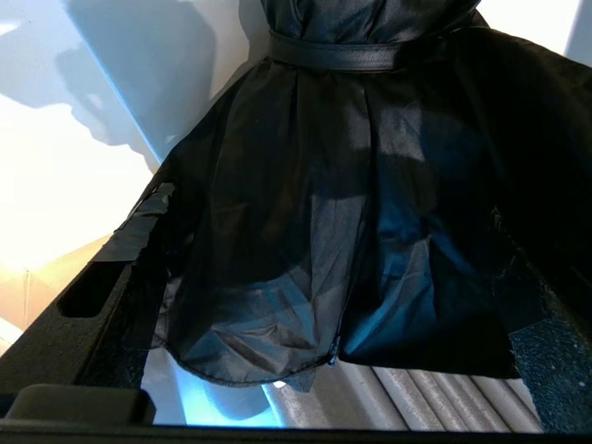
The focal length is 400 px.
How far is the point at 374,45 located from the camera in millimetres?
118

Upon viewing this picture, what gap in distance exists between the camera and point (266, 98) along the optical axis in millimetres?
125

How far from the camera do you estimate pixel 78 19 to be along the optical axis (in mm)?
221

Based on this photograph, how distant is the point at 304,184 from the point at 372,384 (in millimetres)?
555

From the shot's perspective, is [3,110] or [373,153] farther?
[3,110]

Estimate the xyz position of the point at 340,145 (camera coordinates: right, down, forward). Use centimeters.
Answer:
(1.3, -2.2, 11.7)

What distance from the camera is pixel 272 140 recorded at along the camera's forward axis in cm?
12.2

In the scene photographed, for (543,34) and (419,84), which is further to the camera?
(543,34)

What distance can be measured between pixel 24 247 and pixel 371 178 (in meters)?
0.30

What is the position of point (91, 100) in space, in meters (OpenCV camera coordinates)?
(-0.133, -0.079, 0.256)

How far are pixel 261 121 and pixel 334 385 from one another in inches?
22.74

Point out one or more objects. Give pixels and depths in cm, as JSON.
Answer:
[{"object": "loose black fabric", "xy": [327, 153], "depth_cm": 11.7}]

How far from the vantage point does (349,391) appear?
60.5 centimetres

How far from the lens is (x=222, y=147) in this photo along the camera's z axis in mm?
126

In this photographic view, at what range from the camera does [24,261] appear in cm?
31.0

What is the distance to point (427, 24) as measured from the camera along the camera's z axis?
0.12m

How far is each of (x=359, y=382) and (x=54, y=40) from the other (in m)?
0.57
